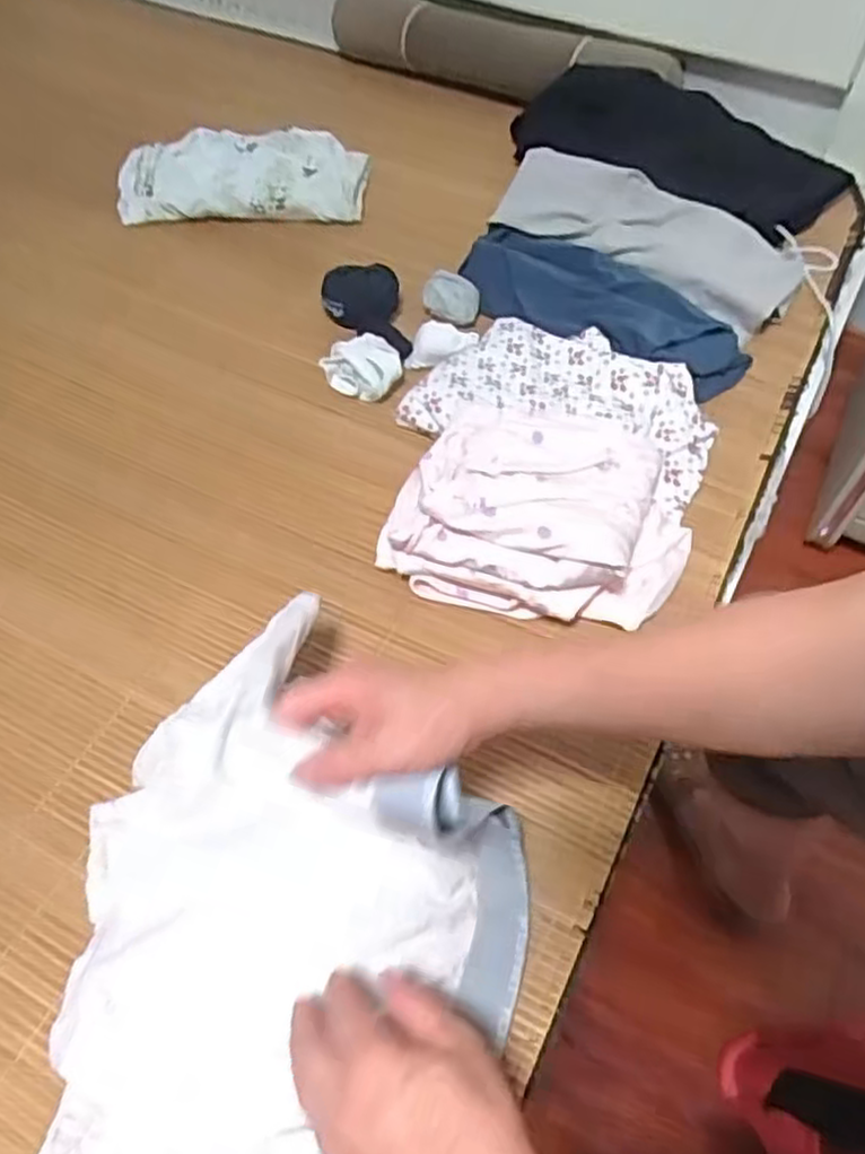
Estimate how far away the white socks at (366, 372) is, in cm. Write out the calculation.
Edge pixels: (319, 365), (403, 365)
True size ≈ 8.4 cm
Size in the image = 403 − 319 = 84 px
Focal length ≈ 810 px
Depth = focal length × true size ÷ size in the image = 810 × 8.4 ÷ 84 = 81.0 cm
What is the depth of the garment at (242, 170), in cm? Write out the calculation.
Edge pixels: (118, 177), (368, 175)
True size ≈ 30.6 cm
Size in the image = √((368 − 118)² + (177 − 175)²) = 250 px
Depth = focal length × true size ÷ size in the image = 810 × 30.6 ÷ 250 = 99.1 cm
